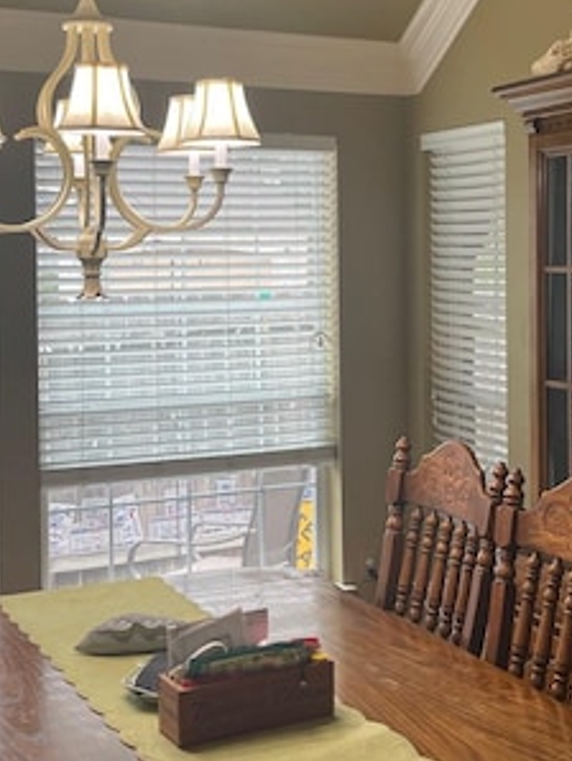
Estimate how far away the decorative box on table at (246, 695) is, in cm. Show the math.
Edge pixels: (158, 718), (335, 688)
Actual span ≈ 28.6 cm
Span in the image = √((335 - 158)² + (718 - 688)²) = 180 px
Focal length ≈ 1210 px
Depth = focal length × actual span / span in the image = 1210 × 28.6 / 180 = 192.3 cm
